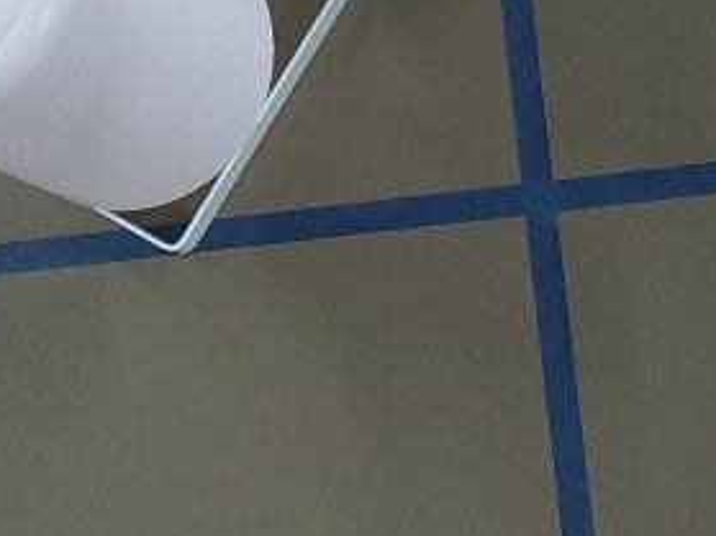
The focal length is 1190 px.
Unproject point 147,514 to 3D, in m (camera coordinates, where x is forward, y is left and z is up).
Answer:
(0.378, 0.065, -0.077)

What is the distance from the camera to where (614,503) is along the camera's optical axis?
0.361 m

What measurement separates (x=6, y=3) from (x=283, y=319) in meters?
0.174

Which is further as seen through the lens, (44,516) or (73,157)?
(44,516)

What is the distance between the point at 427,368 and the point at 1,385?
0.134m

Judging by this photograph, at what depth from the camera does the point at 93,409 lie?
38.2 cm

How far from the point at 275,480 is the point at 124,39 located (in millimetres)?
176

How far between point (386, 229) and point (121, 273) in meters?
0.085

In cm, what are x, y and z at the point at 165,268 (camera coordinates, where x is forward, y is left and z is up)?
(38.2, 6.0, 0.0)

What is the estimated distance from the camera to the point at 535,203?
369 mm

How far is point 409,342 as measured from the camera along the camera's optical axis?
1.218 feet

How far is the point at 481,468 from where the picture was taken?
0.366 metres

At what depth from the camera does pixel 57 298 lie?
1.264 feet

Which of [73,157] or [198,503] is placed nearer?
[73,157]

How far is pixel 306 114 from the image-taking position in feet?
1.243

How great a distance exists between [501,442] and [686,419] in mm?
57

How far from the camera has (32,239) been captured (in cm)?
38.7

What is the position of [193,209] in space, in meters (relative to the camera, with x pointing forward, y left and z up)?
(0.379, 0.051, 0.019)

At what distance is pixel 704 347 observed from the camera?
1.182 feet

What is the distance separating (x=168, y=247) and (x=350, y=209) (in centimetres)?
5.7

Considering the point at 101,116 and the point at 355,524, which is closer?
the point at 101,116
